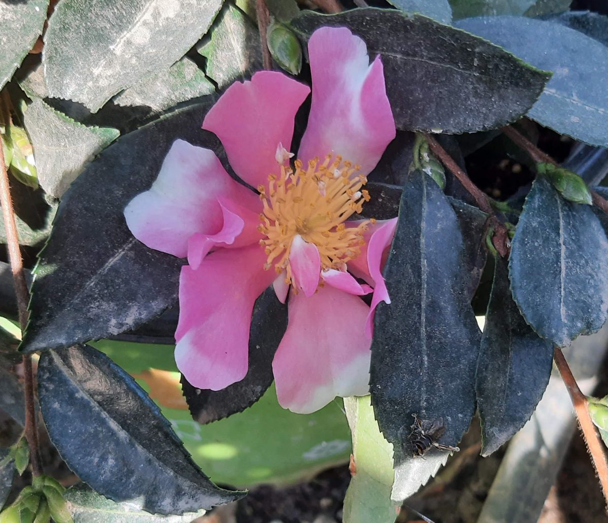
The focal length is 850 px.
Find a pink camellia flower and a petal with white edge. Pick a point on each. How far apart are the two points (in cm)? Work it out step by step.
Pink camellia flower: pixel (279, 225), depth ≈ 16.6 cm
Petal with white edge: pixel (346, 101), depth ≈ 15.9 cm
Offset in the image plane ≈ 2.6 cm
Depth offset = 16.6 - 15.9 = 0.7 cm
Straight-line distance = √(offset in the image plane² + depth offset²) = √(2.6² + 0.7²) = 2.7 cm
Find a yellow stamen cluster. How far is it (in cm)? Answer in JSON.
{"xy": [313, 212], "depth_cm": 16.9}
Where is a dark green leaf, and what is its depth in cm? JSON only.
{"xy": [423, 334], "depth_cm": 15.6}
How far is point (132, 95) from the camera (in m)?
0.171
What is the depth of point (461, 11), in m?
0.192
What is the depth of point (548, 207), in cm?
16.5
